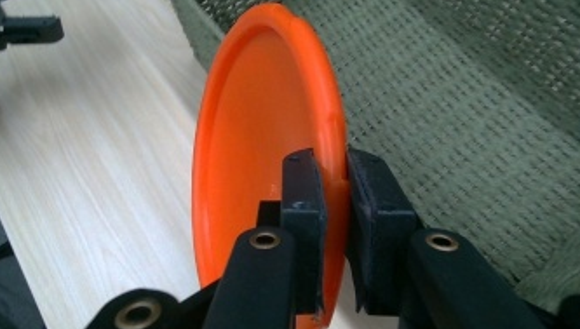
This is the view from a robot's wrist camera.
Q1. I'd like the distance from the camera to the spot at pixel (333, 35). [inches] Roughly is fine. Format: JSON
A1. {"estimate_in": 16}

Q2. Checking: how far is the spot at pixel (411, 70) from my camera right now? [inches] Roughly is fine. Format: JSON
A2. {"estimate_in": 15}

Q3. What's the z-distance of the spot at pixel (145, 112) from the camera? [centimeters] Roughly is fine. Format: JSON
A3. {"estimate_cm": 40}

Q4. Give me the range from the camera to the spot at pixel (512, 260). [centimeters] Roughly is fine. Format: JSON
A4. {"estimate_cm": 32}

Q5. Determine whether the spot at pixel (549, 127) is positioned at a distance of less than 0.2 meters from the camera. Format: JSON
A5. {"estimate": false}

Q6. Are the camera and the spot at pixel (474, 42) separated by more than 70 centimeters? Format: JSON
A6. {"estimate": false}

